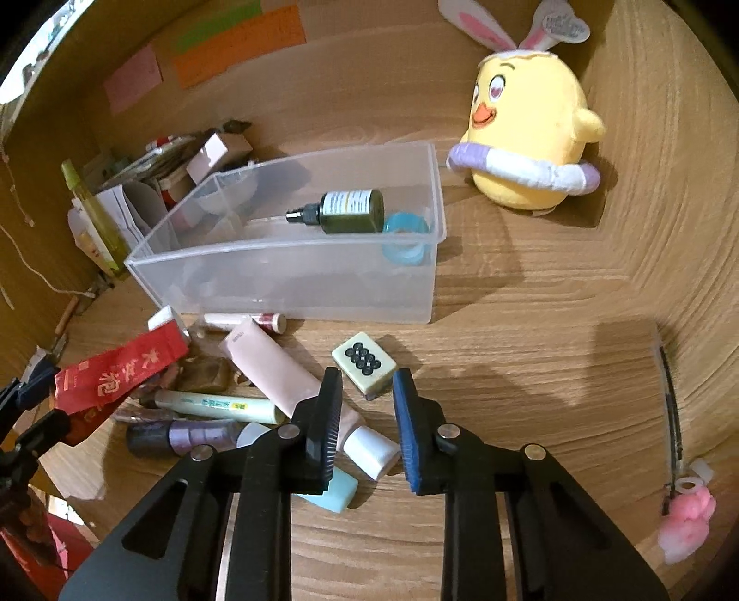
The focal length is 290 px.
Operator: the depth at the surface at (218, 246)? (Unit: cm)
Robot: roughly 16 cm
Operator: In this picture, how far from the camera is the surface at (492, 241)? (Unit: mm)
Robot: roughly 238 mm
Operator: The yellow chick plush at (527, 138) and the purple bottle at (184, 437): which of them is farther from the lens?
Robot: the yellow chick plush
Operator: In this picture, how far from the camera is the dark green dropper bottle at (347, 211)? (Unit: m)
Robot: roughly 0.24 m
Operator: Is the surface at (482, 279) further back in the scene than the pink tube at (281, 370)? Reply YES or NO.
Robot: YES
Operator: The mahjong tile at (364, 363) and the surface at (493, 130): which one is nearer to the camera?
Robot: the mahjong tile at (364, 363)
